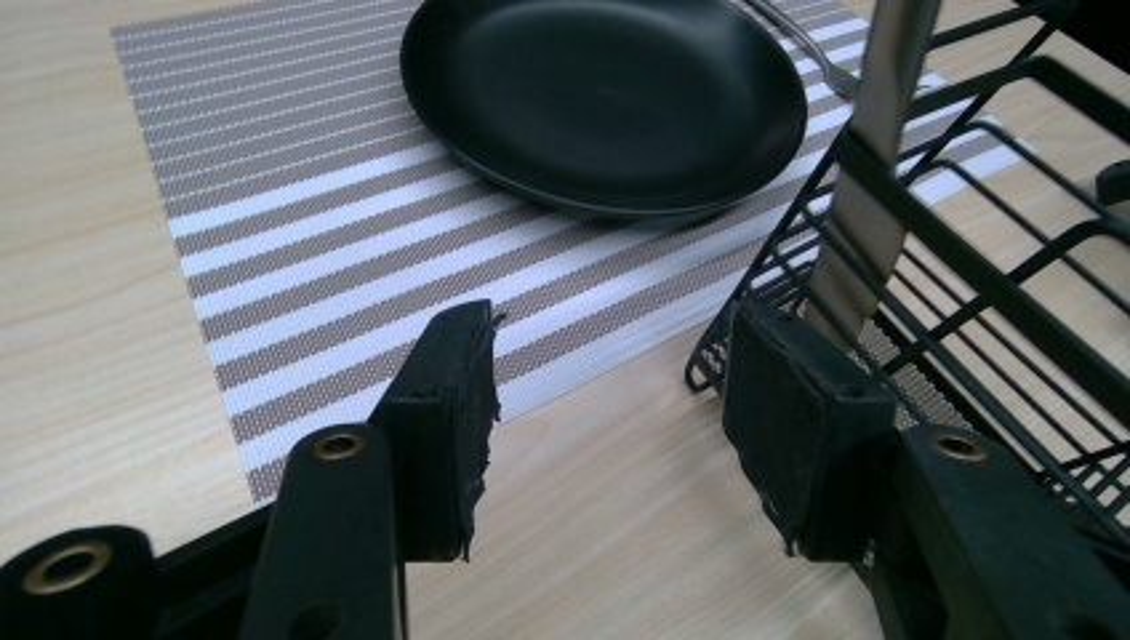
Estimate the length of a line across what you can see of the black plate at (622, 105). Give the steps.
Physical size ≈ 19.9 cm
Edges: (414, 108), (806, 108)
Apparent size = 806 - 414 = 392 px
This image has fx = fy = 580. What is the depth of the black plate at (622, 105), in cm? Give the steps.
Distance from the camera = focal length × physical size / apparent size = 580 × 19.9 / 392 = 29.4 cm
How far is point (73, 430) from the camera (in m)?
0.199
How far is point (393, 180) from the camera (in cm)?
27.7
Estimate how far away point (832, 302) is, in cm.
15.2
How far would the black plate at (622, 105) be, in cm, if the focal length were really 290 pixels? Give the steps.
Distance from the camera = focal length × physical size / apparent size = 290 × 19.9 / 392 = 14.7 cm
